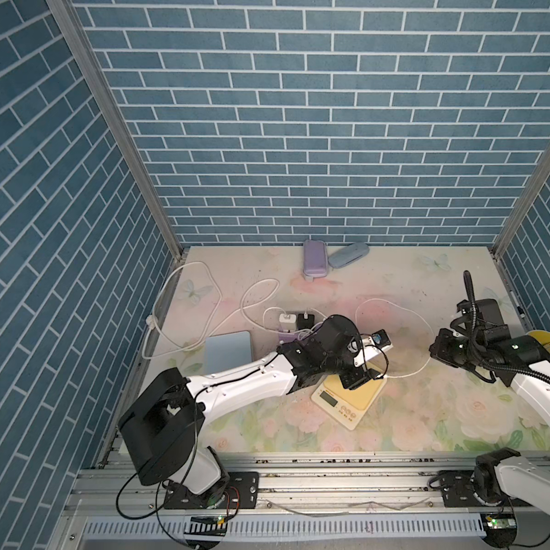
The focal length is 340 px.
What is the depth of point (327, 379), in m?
0.89
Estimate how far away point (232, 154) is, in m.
0.98
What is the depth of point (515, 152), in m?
0.98
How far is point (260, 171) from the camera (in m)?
1.03
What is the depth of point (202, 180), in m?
1.05
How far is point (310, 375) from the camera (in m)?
0.60
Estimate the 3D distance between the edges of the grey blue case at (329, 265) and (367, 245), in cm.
16.4
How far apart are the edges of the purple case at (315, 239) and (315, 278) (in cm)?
16.7
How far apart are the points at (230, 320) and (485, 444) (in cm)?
76.7
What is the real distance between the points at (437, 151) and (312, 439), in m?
0.85
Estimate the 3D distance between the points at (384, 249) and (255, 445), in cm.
77.4
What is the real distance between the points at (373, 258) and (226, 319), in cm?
54.6
